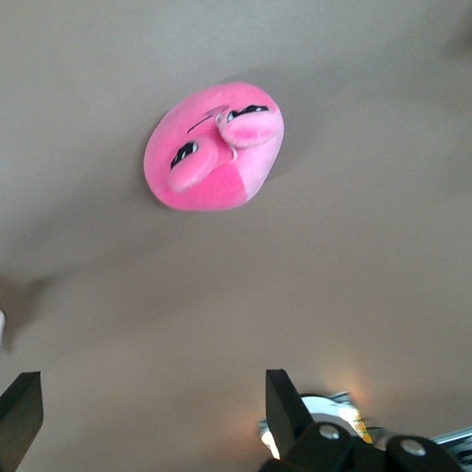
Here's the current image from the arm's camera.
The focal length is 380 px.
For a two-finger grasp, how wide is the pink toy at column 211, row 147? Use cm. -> Probably around 14.6 centimeters.
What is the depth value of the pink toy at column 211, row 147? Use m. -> Roughly 0.381 meters.
